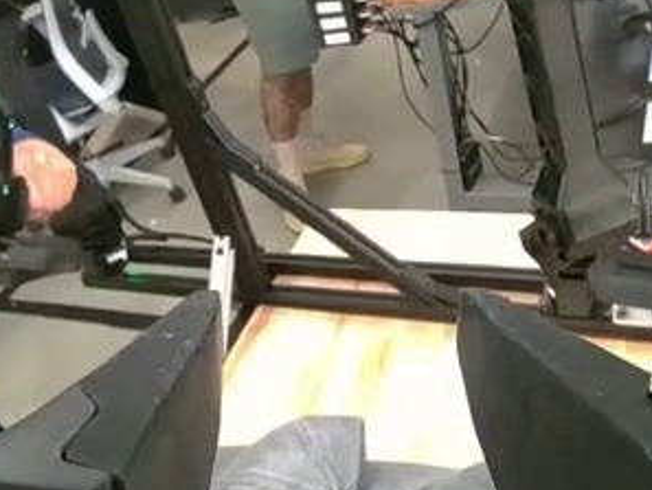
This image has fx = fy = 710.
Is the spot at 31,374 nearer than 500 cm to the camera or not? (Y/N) Y
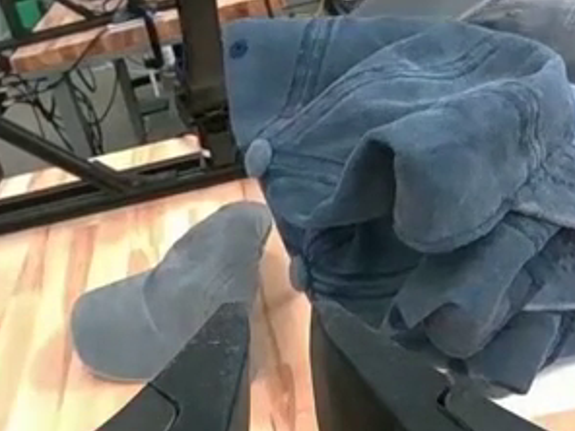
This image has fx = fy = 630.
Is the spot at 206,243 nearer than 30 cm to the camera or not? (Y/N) N
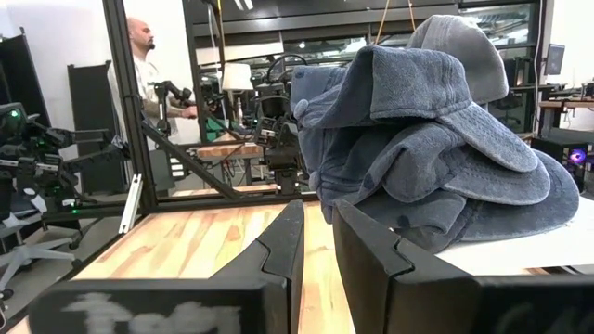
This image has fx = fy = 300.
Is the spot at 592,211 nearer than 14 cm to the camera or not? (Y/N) N
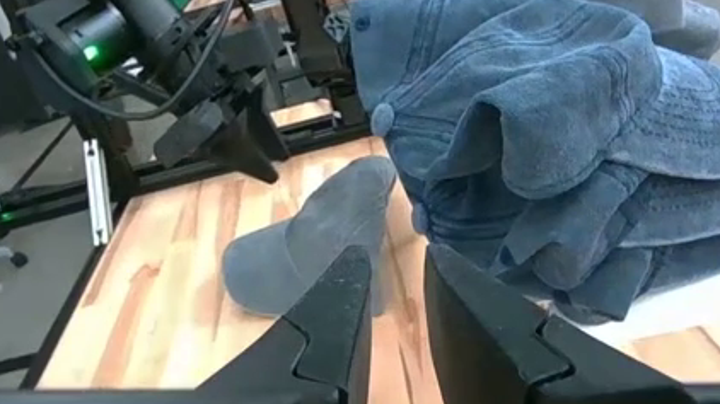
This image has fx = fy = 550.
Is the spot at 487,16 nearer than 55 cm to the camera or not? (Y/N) Y
